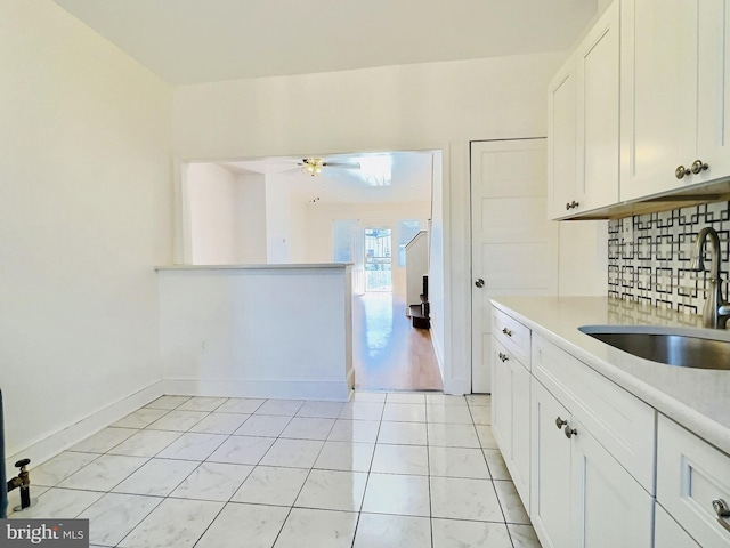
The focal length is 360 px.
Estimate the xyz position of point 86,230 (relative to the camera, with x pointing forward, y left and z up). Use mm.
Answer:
(2367, 1817, 286)

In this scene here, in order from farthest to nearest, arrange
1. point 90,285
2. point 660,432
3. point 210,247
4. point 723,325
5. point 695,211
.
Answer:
point 210,247, point 90,285, point 695,211, point 723,325, point 660,432

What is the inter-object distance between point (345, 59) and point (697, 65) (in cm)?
233

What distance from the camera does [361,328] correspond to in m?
5.94

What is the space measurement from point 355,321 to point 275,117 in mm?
4215

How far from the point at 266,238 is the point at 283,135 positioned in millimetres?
3168

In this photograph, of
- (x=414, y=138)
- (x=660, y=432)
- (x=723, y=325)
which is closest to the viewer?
(x=660, y=432)

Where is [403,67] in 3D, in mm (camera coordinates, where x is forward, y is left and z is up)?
(2916, -307, 1653)

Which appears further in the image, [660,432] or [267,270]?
[267,270]

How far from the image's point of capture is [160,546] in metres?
1.45

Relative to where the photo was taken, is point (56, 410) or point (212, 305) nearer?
point (56, 410)

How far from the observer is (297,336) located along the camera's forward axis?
9.95 ft

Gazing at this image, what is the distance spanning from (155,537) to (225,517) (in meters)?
0.27

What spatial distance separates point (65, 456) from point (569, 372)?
2.71 meters

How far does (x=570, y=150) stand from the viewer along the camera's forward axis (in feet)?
6.16

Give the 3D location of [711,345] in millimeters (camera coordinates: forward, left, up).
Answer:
(1182, -1126, -232)

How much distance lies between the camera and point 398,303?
29.2 feet

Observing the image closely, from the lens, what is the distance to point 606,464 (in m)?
0.88

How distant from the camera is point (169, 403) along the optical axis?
2.94 metres

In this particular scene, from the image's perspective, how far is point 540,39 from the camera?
101 inches

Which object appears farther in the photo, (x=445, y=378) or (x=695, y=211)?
(x=445, y=378)

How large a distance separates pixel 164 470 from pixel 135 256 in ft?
5.37

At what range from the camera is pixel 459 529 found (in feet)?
4.99
